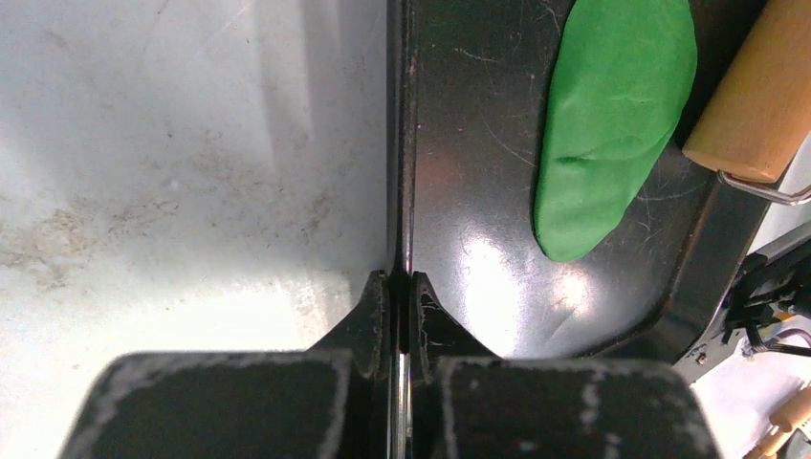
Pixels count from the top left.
Is the wooden roller located at <753, 126> less than 3 inches from the gripper's fingertips? Answer in JSON.
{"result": false}

